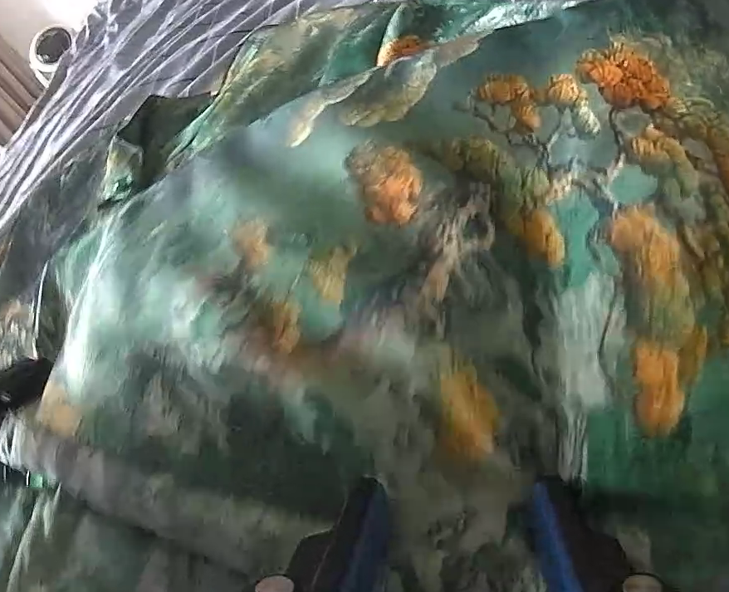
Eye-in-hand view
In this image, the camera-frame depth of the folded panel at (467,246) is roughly 4.6 inches.
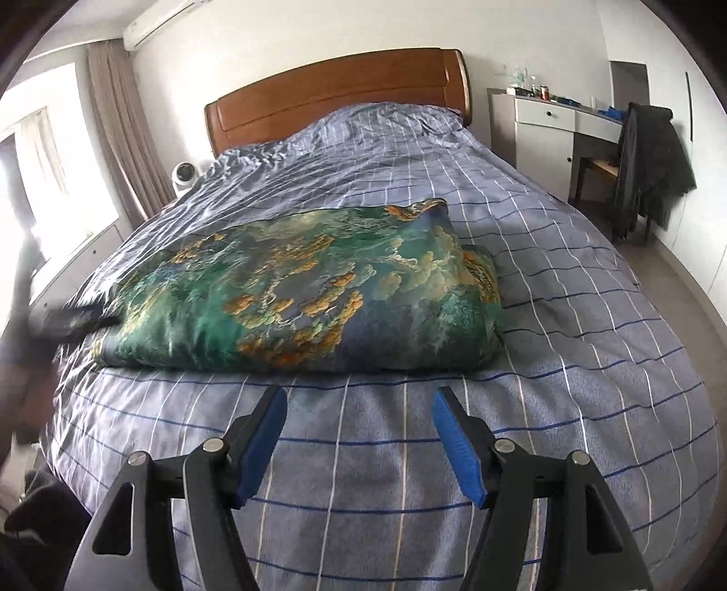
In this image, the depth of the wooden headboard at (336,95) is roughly 49.2 inches.
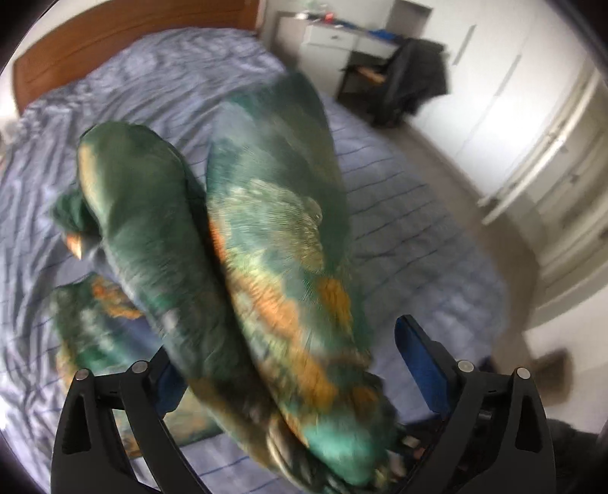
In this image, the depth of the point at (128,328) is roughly 8.2 inches.
